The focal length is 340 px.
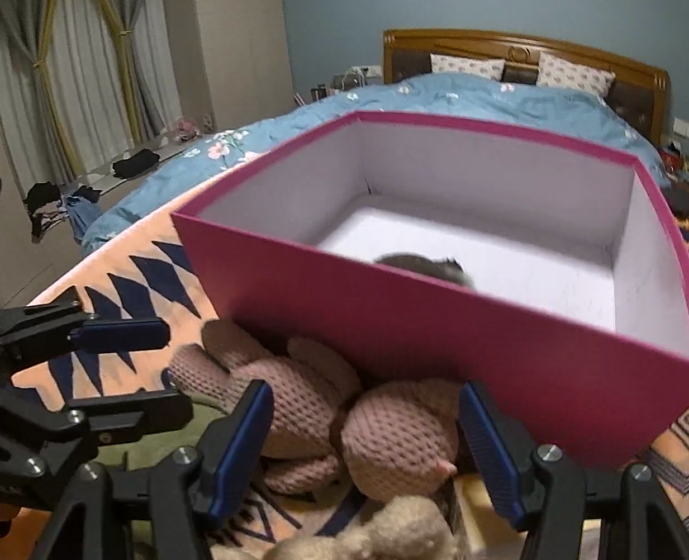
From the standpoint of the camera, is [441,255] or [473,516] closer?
[473,516]

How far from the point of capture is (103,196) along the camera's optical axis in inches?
62.64

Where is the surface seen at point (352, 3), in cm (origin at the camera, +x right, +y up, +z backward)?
(1.9, 192.3, -181.5)

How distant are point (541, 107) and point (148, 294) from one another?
4.967 ft

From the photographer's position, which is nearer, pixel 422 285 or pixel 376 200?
pixel 422 285

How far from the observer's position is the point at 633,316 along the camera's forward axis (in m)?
0.161

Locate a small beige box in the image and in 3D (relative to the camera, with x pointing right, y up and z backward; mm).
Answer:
(482,513), at (49, -84, -96)

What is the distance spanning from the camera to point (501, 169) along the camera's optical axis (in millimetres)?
282

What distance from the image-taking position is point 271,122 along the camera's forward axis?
45.73 inches

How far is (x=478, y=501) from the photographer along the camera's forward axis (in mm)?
104

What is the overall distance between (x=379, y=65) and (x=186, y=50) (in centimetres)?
134.1

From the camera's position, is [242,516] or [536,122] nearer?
[242,516]

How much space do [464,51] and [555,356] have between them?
6.895 feet

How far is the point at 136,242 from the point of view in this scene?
401mm

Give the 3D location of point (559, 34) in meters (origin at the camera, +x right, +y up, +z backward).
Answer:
(1.145, 1.391, -1.252)

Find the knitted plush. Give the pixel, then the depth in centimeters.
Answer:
(401, 441), 11.5 centimeters

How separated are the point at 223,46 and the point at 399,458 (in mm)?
2568

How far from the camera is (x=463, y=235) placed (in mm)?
307

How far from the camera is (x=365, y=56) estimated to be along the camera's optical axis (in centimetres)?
203.2
